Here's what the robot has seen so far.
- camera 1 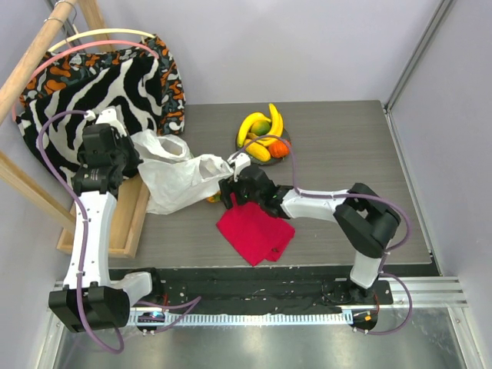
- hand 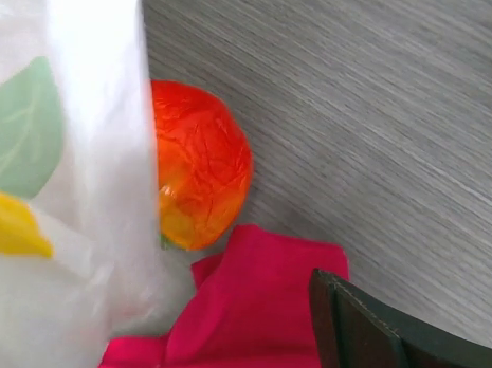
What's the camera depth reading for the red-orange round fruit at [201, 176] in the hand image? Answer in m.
0.159 metres.
